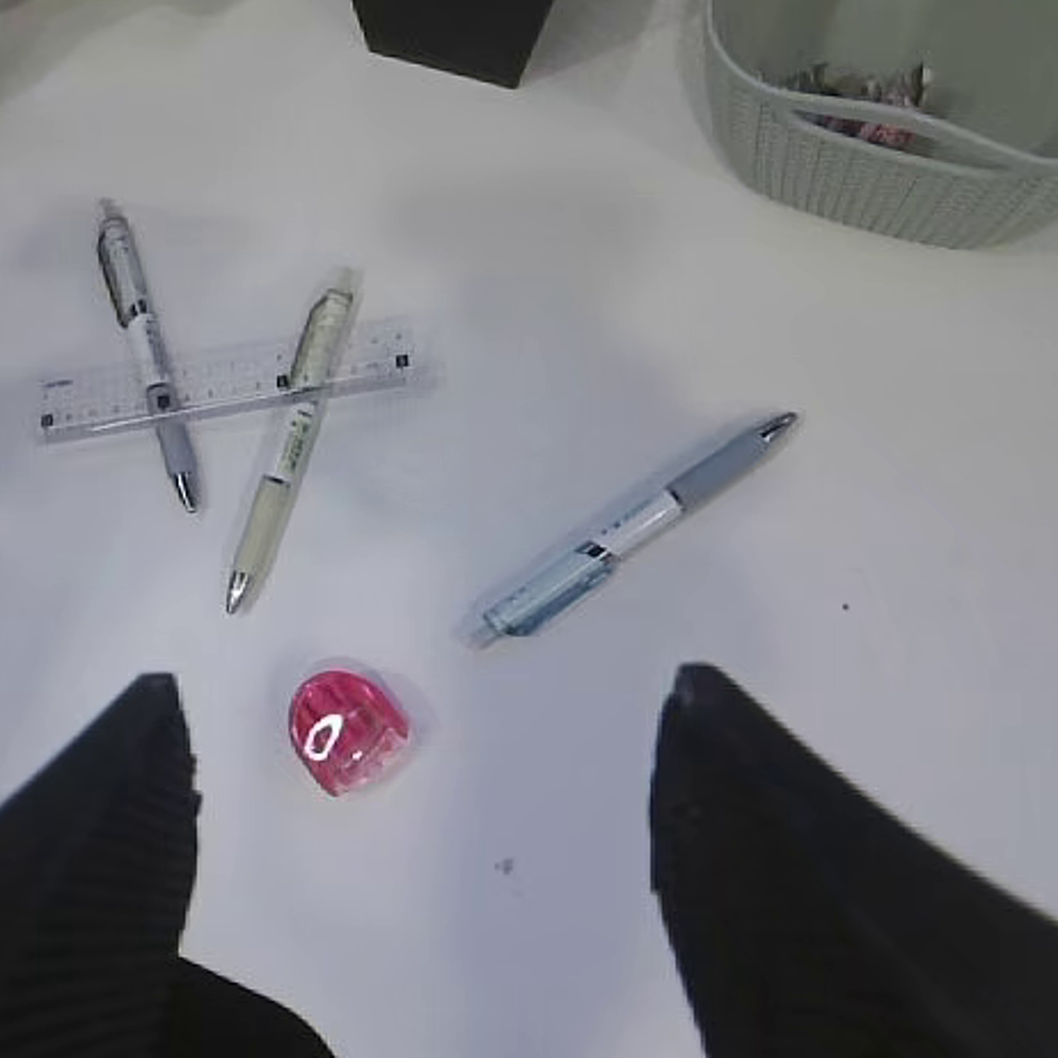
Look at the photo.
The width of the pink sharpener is 0.04 meters.
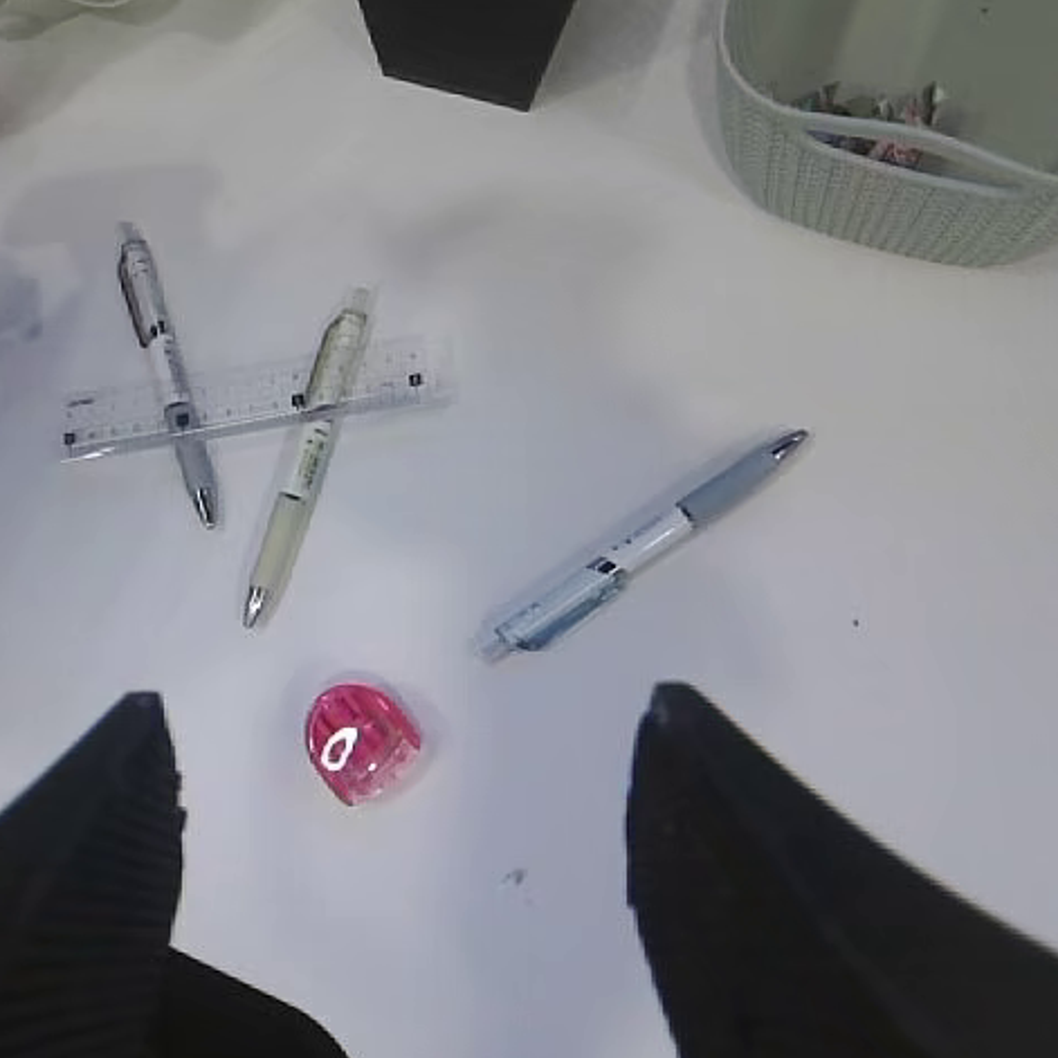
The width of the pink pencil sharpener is 0.04 meters.
